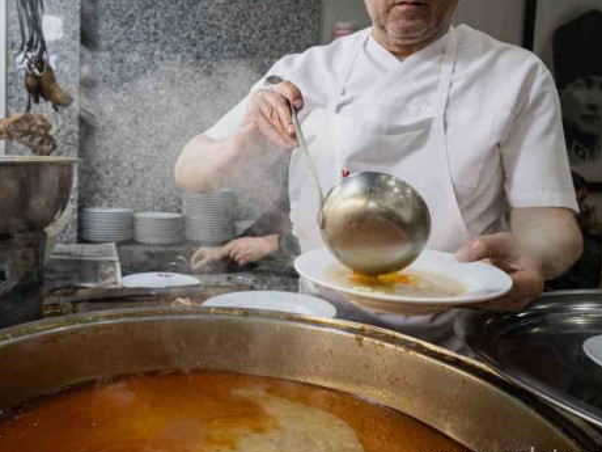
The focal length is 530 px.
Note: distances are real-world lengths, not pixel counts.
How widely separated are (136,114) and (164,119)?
160 millimetres

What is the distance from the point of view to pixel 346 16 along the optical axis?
336 centimetres

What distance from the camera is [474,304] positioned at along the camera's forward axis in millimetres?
1013

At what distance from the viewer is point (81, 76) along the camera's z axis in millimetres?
2731

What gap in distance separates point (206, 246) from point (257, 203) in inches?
13.5

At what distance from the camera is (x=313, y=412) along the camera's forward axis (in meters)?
0.83

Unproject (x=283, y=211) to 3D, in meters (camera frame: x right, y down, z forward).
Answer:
(-0.10, -0.07, 2.59)

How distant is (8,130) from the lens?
75.1 inches

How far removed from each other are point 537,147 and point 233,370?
129 cm

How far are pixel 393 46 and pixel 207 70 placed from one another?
145cm

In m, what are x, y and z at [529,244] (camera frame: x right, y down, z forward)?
(0.67, 0.05, 1.76)

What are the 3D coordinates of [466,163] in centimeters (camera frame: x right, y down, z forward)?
(50, -20, 180)

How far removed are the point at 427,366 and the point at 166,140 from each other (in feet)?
8.04

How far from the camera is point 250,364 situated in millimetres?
900

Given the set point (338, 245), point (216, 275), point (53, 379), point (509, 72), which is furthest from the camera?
point (216, 275)

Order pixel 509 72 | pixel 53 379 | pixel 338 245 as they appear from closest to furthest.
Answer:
pixel 53 379 < pixel 338 245 < pixel 509 72

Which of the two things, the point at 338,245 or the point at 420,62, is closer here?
the point at 338,245

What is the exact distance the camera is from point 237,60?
120 inches

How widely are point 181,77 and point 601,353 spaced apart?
2.51 m

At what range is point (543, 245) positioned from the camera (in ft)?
5.80

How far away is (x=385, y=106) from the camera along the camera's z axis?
6.00 feet
